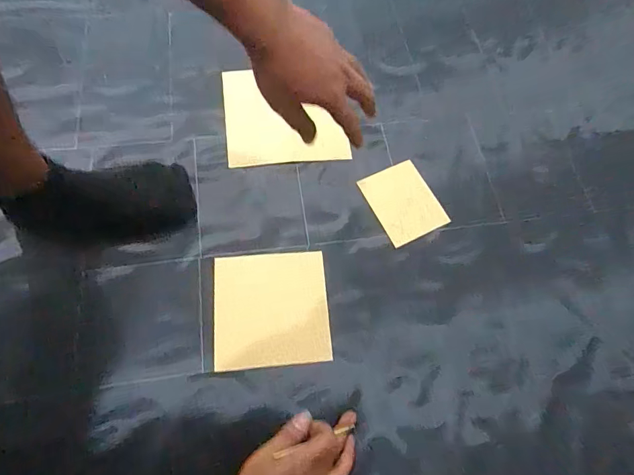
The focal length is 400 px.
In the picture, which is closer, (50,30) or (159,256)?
(159,256)

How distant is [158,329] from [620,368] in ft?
2.118

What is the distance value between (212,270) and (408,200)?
0.306 metres

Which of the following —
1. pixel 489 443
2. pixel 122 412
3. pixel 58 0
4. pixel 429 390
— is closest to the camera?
pixel 122 412

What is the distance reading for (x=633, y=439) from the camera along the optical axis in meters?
0.521

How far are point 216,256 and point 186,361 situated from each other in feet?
0.466

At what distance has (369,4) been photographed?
0.835 meters

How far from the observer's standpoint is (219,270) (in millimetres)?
550

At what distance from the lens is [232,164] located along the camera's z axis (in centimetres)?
61.8

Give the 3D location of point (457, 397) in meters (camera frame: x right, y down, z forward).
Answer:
(0.205, 0.233, 0.585)

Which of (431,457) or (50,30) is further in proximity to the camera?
(50,30)

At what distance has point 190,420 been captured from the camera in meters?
0.521

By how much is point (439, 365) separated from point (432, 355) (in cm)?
1.8

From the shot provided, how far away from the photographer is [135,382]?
1.619 feet

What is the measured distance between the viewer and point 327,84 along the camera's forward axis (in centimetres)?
34.9

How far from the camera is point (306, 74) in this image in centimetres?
34.1

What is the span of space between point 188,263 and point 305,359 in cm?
20.9

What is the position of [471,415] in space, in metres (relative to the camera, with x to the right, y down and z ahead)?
(0.218, 0.252, 0.567)

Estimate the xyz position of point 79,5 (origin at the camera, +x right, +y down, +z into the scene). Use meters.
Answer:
(-0.438, -0.429, 0.740)

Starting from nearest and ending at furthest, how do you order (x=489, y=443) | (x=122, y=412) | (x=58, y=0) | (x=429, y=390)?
1. (x=122, y=412)
2. (x=489, y=443)
3. (x=429, y=390)
4. (x=58, y=0)

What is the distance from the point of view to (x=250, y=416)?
537mm

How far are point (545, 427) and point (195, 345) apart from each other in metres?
0.484

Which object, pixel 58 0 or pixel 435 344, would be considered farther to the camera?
pixel 58 0
